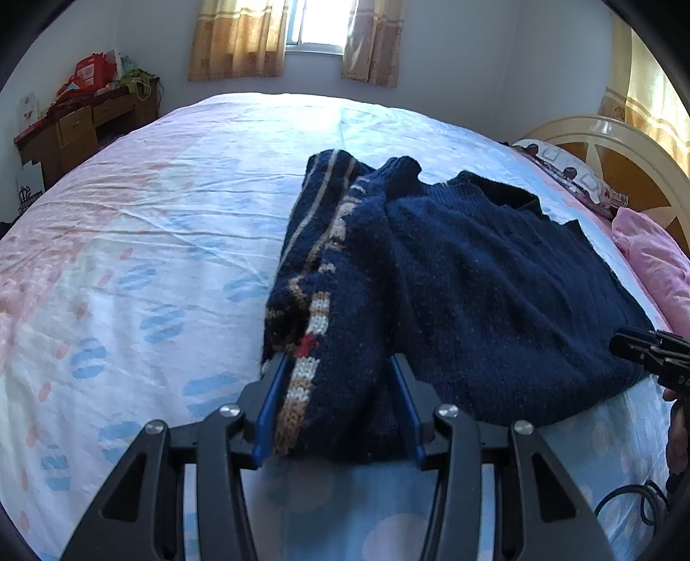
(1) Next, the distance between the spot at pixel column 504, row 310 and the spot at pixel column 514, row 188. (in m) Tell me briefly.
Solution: I get 0.243 metres.
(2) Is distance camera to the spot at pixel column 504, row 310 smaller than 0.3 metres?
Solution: yep
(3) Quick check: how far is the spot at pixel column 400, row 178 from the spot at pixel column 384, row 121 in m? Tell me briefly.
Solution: It comes to 0.491 metres.
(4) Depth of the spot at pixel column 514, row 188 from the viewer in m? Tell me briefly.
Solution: The camera is 0.275 metres from the spot at pixel column 514, row 188.
